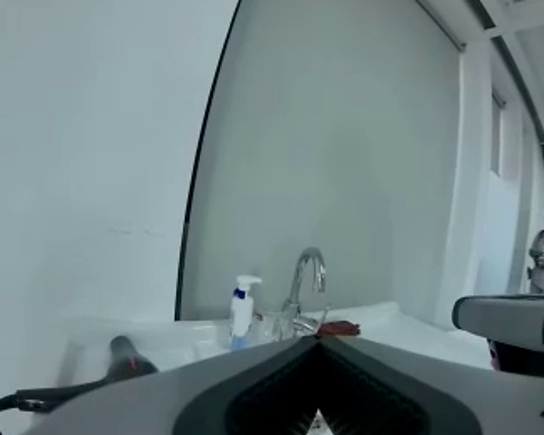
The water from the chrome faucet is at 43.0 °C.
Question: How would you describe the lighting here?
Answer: The lighting is cool and fairly even, giving the whole scene a pale, bluish-grey look.

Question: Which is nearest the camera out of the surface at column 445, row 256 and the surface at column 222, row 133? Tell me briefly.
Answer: the surface at column 222, row 133

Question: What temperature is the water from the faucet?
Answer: The water from the faucet is at 43.0 °C.

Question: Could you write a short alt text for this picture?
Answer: A wrist-camera view of a white counter with a chrome faucet, a pump bottle and a black hair dryer against a pale wall.

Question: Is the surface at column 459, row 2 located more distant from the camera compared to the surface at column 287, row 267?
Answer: yep

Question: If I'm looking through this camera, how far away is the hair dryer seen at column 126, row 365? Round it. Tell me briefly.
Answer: Roughly 32 centimeters.

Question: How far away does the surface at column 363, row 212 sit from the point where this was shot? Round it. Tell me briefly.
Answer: Close to 100 centimeters.

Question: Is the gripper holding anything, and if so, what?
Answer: Nothing that can be seen

